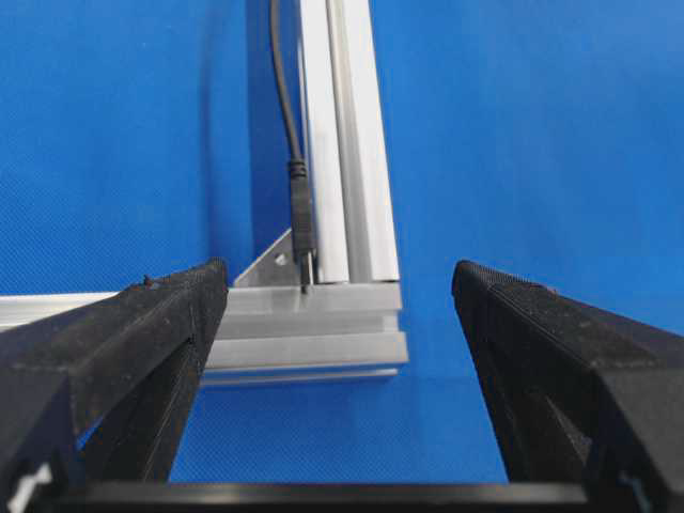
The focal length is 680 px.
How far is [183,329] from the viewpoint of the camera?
0.416 feet

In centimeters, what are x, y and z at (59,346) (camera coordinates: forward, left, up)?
(9.0, 3.6, -1.2)

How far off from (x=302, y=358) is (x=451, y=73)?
161 mm

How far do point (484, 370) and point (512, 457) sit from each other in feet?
0.07

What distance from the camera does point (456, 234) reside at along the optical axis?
0.29 metres

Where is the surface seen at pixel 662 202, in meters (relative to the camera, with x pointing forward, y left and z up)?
(0.313, -0.153, 0.023)

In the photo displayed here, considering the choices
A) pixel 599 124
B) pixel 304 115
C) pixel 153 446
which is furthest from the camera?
pixel 599 124

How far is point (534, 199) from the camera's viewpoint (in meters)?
0.30

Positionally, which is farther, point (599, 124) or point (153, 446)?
point (599, 124)

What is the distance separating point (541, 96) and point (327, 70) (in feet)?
0.35

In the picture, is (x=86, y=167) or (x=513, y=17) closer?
(x=86, y=167)

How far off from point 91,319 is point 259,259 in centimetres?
15.7

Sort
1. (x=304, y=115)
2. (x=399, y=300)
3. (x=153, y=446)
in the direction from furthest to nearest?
(x=304, y=115) → (x=399, y=300) → (x=153, y=446)

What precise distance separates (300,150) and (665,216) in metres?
0.17

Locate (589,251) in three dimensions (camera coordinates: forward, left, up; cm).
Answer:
(29.9, -11.4, 0.0)

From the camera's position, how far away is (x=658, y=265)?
30.0cm

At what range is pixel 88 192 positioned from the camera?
27.7 centimetres

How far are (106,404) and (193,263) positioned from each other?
0.595ft

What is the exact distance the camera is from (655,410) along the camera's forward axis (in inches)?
3.04

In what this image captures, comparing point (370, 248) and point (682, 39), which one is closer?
point (370, 248)

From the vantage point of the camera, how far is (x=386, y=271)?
10.16 inches

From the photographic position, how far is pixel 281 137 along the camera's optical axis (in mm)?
299

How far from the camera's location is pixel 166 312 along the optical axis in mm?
115
